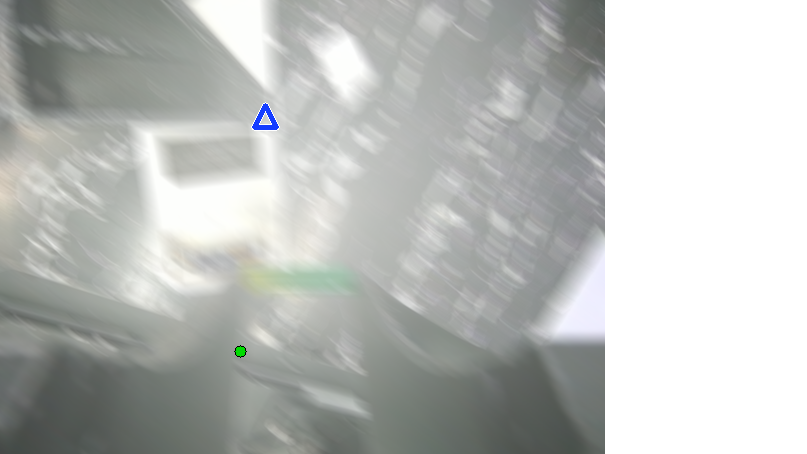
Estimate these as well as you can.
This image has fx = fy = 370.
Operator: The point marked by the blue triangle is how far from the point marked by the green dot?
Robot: Looks like 8.5 centimetres.
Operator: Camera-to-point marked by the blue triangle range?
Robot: Close to 14.0 centimetres.
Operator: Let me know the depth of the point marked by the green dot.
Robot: The camera is 12.4 centimetres from the point marked by the green dot.
